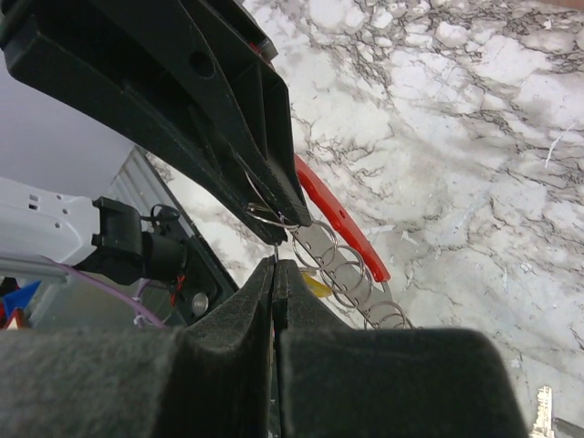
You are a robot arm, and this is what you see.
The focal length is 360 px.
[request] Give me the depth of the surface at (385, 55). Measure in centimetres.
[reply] 40.4 centimetres
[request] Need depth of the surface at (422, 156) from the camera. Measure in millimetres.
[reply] 349 millimetres
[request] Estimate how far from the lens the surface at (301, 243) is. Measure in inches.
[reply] 6.6 inches
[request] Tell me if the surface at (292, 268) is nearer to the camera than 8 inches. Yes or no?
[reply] yes
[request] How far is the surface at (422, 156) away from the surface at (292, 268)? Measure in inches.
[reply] 10.5 inches
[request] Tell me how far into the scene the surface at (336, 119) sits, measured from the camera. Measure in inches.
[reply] 16.6 inches
